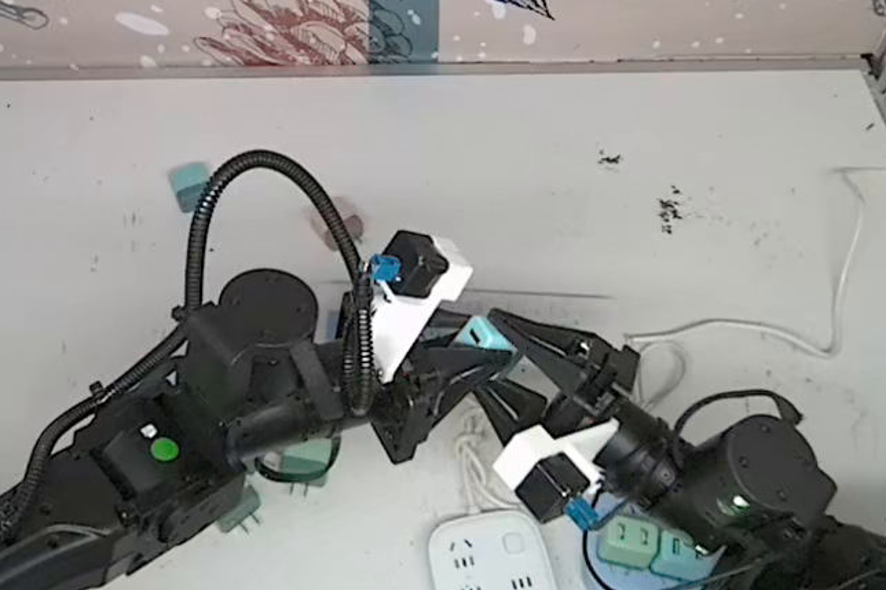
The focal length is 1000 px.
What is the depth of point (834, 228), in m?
1.08
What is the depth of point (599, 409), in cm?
64.8
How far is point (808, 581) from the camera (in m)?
0.60
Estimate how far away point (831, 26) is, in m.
1.22
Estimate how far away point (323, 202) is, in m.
0.58
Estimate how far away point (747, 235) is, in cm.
107.5
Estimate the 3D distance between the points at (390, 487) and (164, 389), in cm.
36.8
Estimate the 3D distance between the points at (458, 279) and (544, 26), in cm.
69.2
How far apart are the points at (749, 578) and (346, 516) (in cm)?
38.1
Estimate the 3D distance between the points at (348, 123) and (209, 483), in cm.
68.4
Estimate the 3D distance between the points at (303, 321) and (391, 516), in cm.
40.2
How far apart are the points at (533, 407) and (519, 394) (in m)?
0.01
